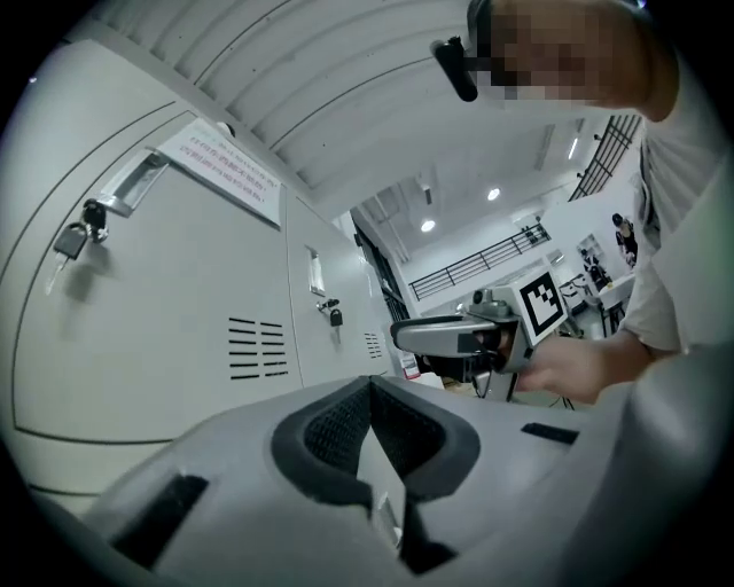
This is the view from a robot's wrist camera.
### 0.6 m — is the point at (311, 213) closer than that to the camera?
yes

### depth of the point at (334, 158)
It's roughly 1.194 m from the lens.

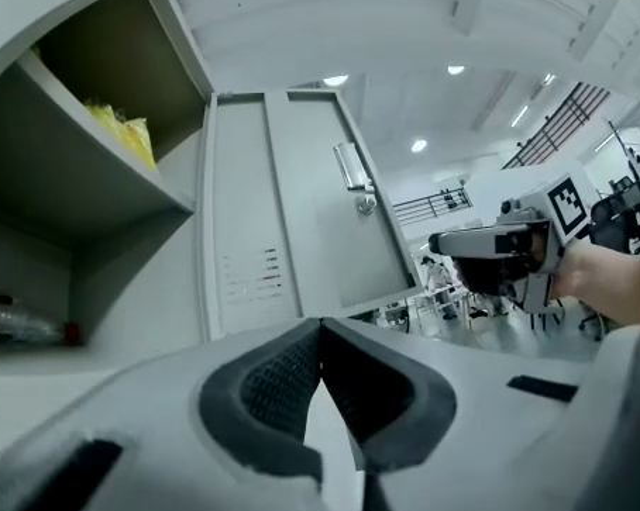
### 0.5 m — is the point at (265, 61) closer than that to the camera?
no

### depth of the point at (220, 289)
It's roughly 0.238 m from the lens.

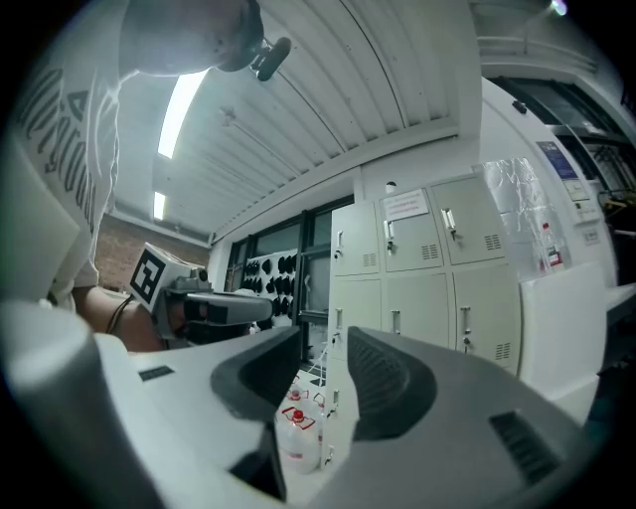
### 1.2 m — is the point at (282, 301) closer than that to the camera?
no

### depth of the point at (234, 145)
It's roughly 1.437 m from the lens.

